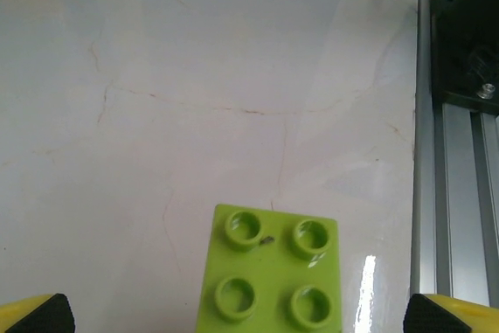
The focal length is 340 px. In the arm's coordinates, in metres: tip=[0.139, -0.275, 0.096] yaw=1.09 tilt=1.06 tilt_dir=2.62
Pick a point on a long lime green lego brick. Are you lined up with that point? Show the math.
Long lime green lego brick: at (269, 311)
Going straight down, the gripper lands at: (238, 311)
Gap right in the image ≈ 0.006 m
Gap up in the image ≈ -0.005 m
Image right, in the arm's axes = (cos(yaw), sin(yaw)) = (cos(1.09), sin(1.09)) = (0.462, 0.887)
Image up, in the arm's axes = (-sin(yaw), cos(yaw)) = (-0.887, 0.462)
Move = gap right × image right + gap up × image up = 0.006 × (0.462, 0.887) + (-0.005) × (-0.887, 0.462) = (0.007, 0.003) m
Goal = tip + move = (0.139, -0.275) + (0.007, 0.003) = (0.146, -0.272) m
Distance to move = √(0.007² + 0.003²) = 0.008 m
Lined up (within 0.02 m)? 0.008 < 0.02, so yes
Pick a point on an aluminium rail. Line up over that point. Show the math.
Aluminium rail: at (460, 193)
Going straight down, the gripper lands at: (238, 311)
Gap right in the image ≈ 0.157 m
Gap up in the image ≈ 0.101 m
Image right, in the arm's axes = (cos(yaw), sin(yaw)) = (cos(1.09), sin(1.09)) = (0.462, 0.887)
Image up, in the arm's axes = (-sin(yaw), cos(yaw)) = (-0.887, 0.462)
Move = gap right × image right + gap up × image up = 0.157 × (0.462, 0.887) + 0.101 × (-0.887, 0.462) = (-0.017, 0.186) m
Goal = tip + move = (0.139, -0.275) + (-0.017, 0.186) = (0.122, -0.089) m
Distance to move = √((-0.017)² + 0.186²) = 0.187 m
Lined up before the move (within 0.02 m)? 0.187 ≥ 0.02, so no
